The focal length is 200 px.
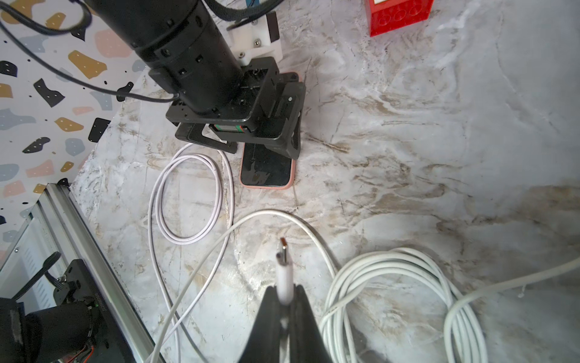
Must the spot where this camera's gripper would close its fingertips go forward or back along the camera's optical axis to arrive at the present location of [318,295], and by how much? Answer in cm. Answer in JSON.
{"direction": "forward", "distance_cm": 11.8}

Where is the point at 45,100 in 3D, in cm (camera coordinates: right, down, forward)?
(-45.4, -14.0, 38.3)

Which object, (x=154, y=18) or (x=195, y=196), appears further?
(x=195, y=196)

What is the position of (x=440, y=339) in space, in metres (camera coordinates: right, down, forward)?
(0.134, 0.128, 0.175)

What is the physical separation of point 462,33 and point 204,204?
0.363 m

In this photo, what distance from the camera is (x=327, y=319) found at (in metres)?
0.177

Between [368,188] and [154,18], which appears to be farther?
[368,188]

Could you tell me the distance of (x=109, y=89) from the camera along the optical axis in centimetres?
44.5

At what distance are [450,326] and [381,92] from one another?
22.0 centimetres

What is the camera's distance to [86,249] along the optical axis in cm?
35.3

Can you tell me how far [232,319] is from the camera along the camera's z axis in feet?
0.784

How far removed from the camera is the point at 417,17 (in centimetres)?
23.6

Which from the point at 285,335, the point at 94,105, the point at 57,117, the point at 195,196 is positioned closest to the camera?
the point at 285,335

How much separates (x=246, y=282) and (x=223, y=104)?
18.7cm

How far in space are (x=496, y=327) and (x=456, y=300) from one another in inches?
1.26

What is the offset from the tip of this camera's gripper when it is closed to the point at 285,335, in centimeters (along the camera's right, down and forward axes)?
(-0.1, 0.0, -2.4)

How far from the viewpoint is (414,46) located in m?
0.235

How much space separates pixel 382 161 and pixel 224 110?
16.8 cm

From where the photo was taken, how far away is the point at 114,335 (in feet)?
0.927

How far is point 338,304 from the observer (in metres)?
0.177

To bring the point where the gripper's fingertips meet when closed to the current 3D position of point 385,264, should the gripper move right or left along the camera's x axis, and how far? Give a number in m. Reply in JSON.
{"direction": "right", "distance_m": 0.091}

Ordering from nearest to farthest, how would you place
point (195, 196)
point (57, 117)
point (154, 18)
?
1. point (154, 18)
2. point (195, 196)
3. point (57, 117)

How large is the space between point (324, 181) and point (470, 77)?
0.586ft

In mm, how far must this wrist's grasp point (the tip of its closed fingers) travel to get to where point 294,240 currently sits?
139

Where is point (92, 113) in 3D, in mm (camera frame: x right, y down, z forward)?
(-422, -136, 442)

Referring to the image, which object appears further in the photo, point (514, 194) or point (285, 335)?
point (514, 194)

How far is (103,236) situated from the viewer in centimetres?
34.8
